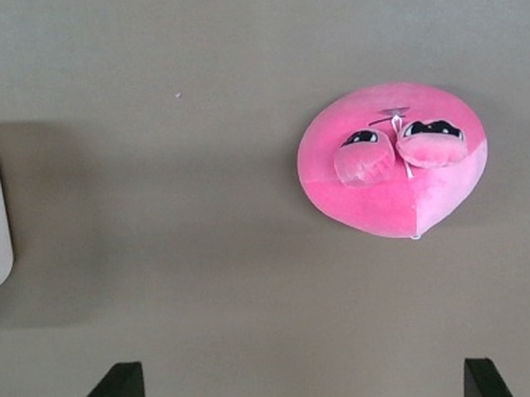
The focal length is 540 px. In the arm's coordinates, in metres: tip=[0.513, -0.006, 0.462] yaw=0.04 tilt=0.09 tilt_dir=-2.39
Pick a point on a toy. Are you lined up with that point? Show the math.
Toy: at (392, 160)
Where the gripper would land: (347, 184)
Gap right in the image ≈ 0.036 m
Gap up in the image ≈ 0.021 m
Image right, in the arm's axes = (cos(yaw), sin(yaw)) = (cos(0.04), sin(0.04)) = (0.999, 0.040)
Image up, in the arm's axes = (-sin(yaw), cos(yaw)) = (-0.040, 0.999)
Move = gap right × image right + gap up × image up = 0.036 × (0.999, 0.040) + 0.021 × (-0.040, 0.999) = (0.035, 0.022) m
Goal = tip + move = (0.513, -0.006) + (0.035, 0.022) = (0.548, 0.016) m
Distance to move = √(0.035² + 0.022²) = 0.041 m
Lined up (within 0.02 m)? 0.041 ≥ 0.02, so no
